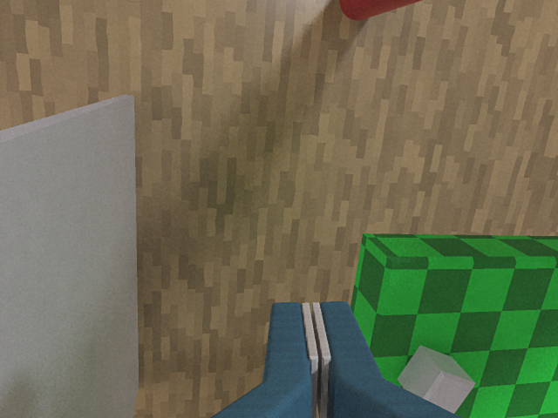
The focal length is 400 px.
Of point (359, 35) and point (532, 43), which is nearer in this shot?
point (359, 35)

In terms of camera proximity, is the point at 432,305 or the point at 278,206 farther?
the point at 278,206

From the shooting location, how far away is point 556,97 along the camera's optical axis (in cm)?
106.8

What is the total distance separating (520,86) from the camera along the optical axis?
1037mm

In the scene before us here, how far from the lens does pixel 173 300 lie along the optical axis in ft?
3.38

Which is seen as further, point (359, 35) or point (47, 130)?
point (359, 35)

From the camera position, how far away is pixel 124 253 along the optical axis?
0.78m

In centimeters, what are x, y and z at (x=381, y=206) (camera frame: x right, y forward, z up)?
(27.5, 106.6, 0.6)

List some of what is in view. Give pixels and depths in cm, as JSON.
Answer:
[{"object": "block", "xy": [436, 379], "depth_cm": 16.5}]

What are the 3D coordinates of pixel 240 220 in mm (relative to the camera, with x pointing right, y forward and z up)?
(-98, 997, -30)

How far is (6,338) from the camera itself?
0.28 meters

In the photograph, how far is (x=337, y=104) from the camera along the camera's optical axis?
0.95 meters

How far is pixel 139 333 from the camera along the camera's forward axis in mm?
1041

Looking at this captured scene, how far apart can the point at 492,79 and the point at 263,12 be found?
60.6cm

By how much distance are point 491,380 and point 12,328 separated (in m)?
0.31

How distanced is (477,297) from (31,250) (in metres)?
0.32

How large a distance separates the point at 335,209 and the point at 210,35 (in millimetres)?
513

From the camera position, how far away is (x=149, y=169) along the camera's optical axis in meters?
0.91
